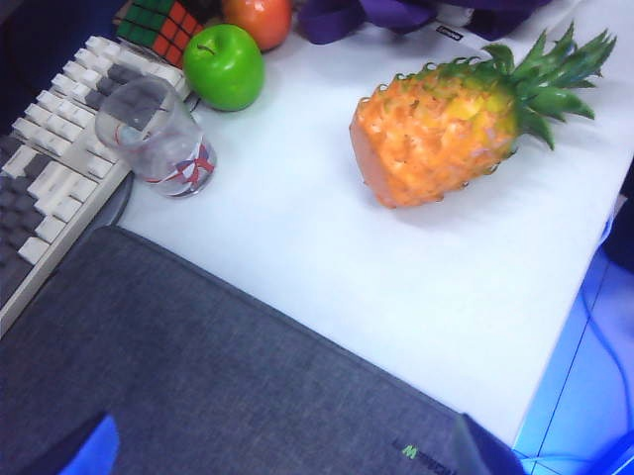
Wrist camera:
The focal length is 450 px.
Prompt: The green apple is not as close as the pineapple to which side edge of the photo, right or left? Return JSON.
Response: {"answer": "right"}

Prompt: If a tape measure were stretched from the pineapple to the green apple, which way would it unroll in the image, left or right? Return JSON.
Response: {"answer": "left"}

